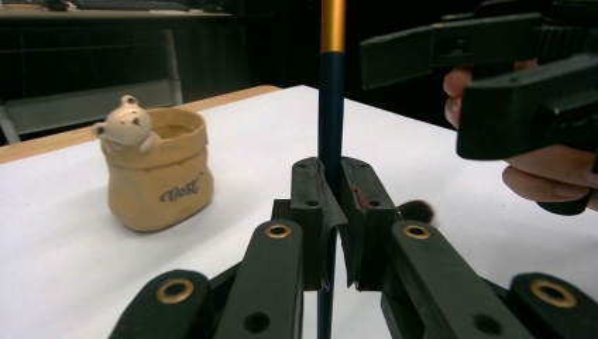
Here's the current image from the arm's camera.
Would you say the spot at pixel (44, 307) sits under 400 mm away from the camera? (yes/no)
Yes

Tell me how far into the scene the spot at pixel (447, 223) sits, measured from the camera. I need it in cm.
~27.6 cm

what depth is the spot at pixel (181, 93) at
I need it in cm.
~172.6 cm

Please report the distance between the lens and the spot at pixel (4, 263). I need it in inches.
~8.3 in

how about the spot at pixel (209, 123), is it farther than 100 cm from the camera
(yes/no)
No

